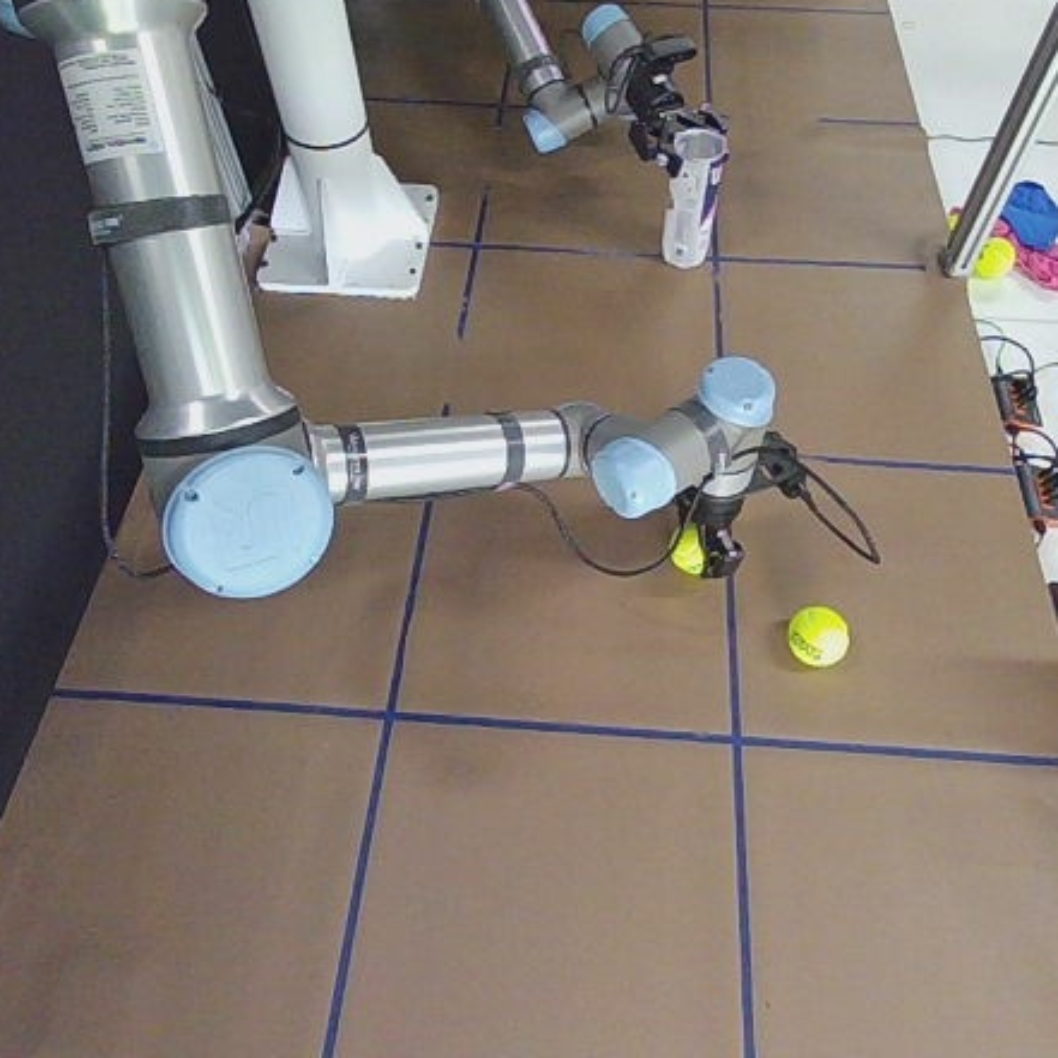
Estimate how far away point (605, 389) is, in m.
1.31
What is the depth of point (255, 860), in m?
0.94
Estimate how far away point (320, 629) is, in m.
1.09
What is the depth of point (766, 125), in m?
1.69
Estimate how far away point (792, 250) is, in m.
1.49
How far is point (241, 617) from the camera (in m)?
1.09
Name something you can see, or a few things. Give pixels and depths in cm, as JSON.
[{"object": "yellow tennis ball", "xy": [819, 634], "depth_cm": 101.8}, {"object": "yellow ball on desk", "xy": [999, 257], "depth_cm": 154.8}, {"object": "blue cloth", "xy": [1030, 209], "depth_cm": 168.1}]
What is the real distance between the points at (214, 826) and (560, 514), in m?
0.54
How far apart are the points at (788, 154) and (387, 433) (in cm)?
112.7
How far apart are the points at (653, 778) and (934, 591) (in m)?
0.43
